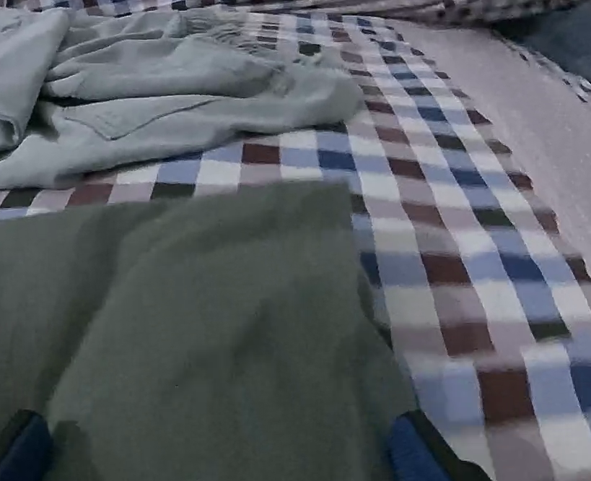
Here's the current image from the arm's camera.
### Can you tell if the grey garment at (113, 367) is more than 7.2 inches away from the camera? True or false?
false

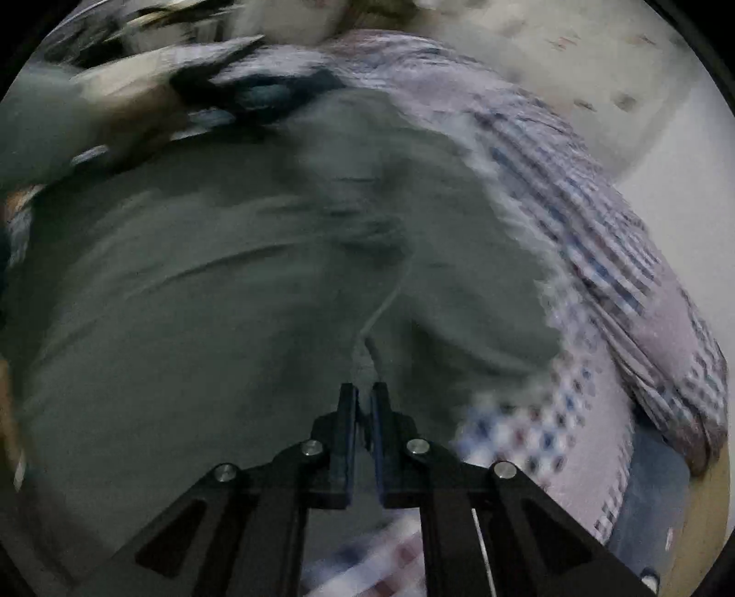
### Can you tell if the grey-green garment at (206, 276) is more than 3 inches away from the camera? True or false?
true

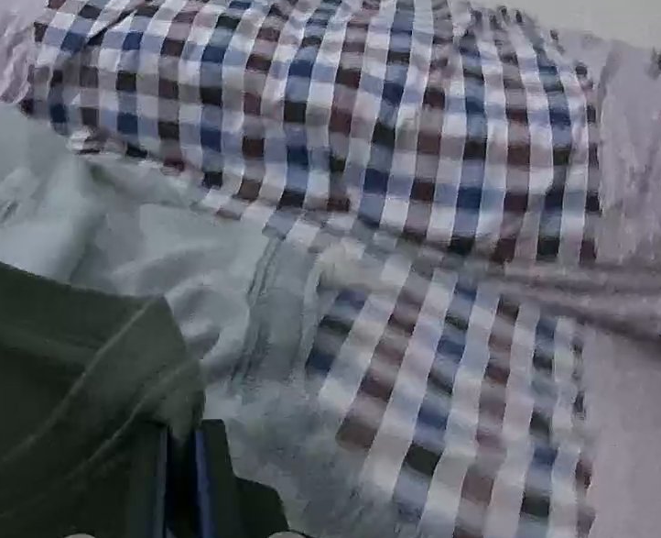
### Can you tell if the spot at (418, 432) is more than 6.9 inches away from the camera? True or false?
true

